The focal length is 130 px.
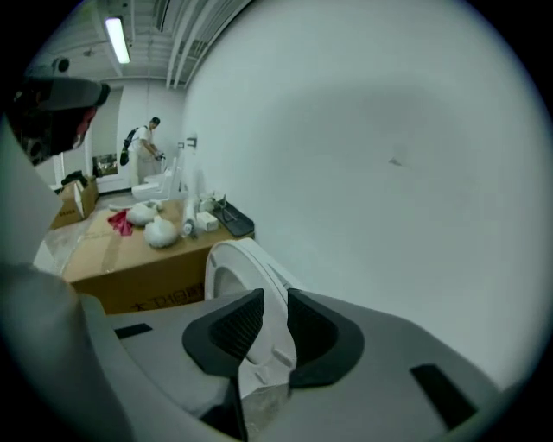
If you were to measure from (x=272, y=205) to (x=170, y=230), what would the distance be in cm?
40.1

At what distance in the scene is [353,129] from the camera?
0.839 feet

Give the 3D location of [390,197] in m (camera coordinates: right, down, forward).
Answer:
(0.249, -0.050, 0.228)

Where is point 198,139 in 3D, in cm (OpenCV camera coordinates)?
(-82.9, -86.1, 113.7)

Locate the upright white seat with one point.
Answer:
(226, 263)

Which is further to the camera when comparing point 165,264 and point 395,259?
point 165,264

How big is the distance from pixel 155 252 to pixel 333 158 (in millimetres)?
636

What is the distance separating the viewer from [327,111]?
28.8cm

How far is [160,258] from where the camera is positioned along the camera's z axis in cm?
34.0

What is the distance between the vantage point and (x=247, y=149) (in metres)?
0.56

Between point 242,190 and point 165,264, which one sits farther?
point 242,190

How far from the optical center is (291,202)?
1.413 ft

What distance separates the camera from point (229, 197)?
729mm

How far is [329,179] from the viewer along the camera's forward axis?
327 mm

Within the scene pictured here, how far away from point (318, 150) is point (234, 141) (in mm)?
519

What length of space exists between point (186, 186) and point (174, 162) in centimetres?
75.7

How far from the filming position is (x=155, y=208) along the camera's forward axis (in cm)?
54.1

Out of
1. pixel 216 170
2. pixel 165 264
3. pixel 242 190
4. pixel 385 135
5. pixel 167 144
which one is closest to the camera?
pixel 385 135
